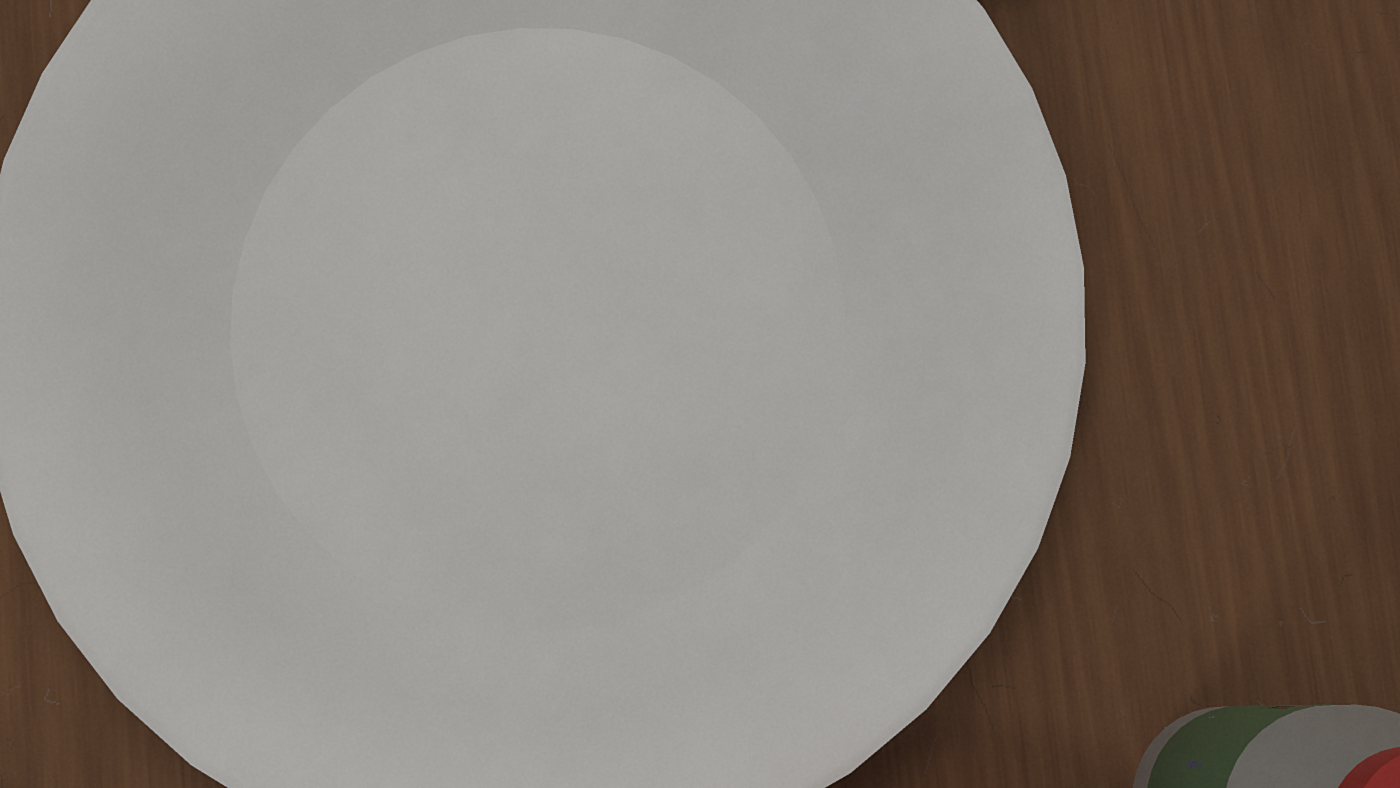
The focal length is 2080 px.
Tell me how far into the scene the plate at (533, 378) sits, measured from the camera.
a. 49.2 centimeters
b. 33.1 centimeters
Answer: a
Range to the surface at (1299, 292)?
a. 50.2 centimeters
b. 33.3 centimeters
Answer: a
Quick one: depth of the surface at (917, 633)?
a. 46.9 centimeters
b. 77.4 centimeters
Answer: a
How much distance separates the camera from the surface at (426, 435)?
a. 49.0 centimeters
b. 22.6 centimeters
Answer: a
